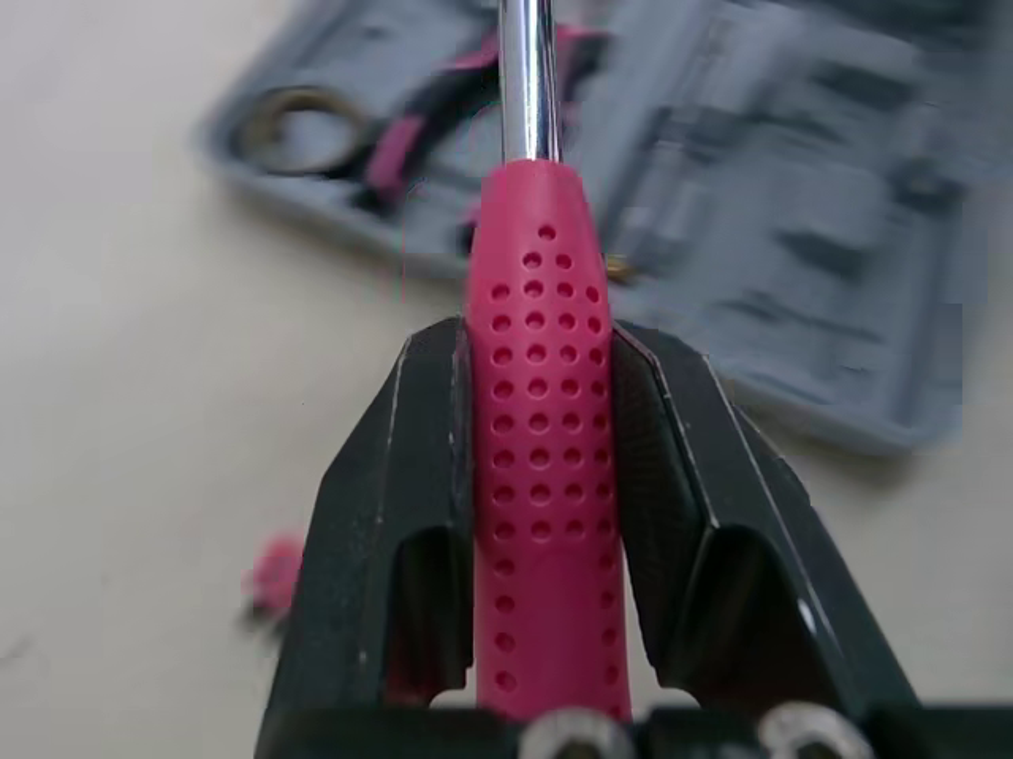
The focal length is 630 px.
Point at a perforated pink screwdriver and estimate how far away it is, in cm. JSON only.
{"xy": [550, 636], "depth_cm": 7.9}
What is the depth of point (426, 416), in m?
0.066
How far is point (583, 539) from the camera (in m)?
0.080
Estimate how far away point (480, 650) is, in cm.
8.2
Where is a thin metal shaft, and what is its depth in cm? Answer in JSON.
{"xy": [529, 98], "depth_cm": 10.0}
